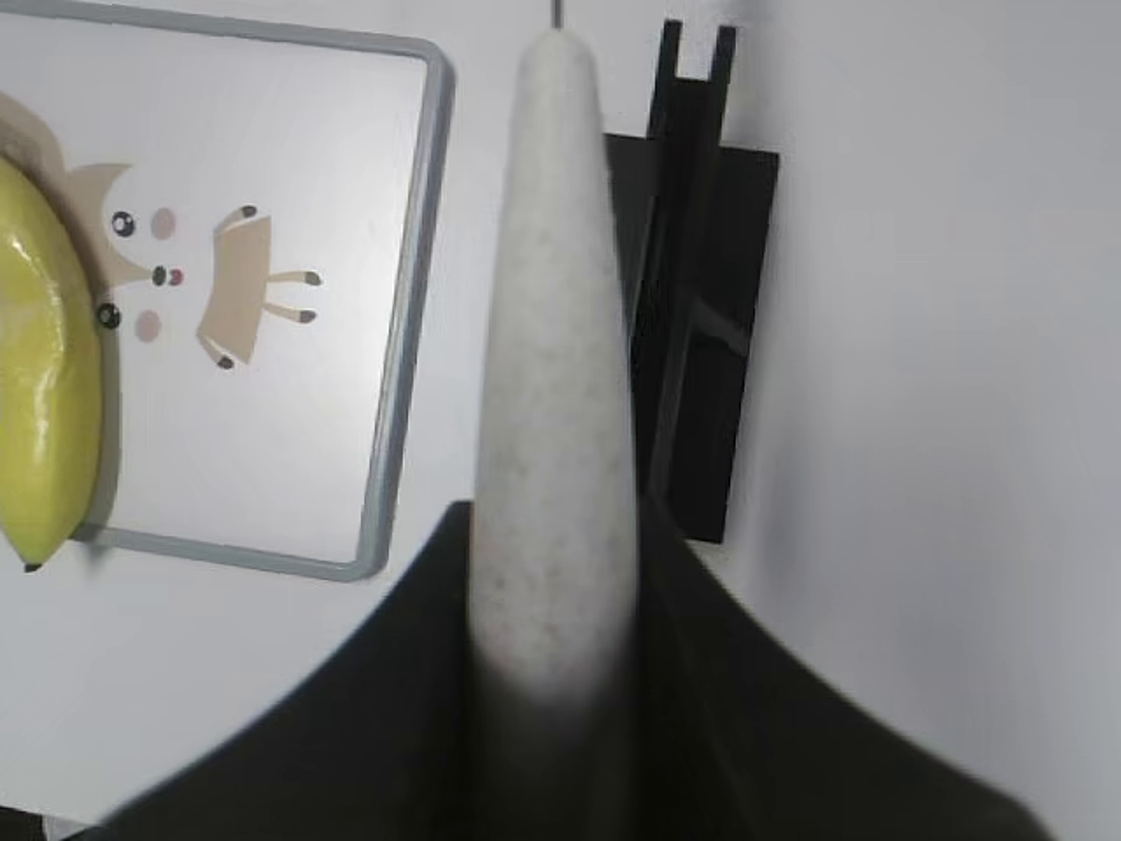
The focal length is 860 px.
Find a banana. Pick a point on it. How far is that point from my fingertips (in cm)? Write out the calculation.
Where the fingertips would meet: at (555, 569), depth ≈ 12.1 cm
Banana: at (48, 340), depth ≈ 32.7 cm
Ahead = object depth - fingertip depth = 32.7 - 12.1 = 20.6 cm
Right of the fingertips ≈ -19.3 cm
Down from the fingertips ≈ -4.4 cm
Distance = sqrt(ahead^2 + right^2 + down^2) = sqrt(20.6^2 + (-19.3)^2 + (-4.4)^2) = 28.6 cm
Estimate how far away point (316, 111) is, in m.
0.346
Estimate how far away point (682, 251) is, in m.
0.215
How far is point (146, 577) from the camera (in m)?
0.359
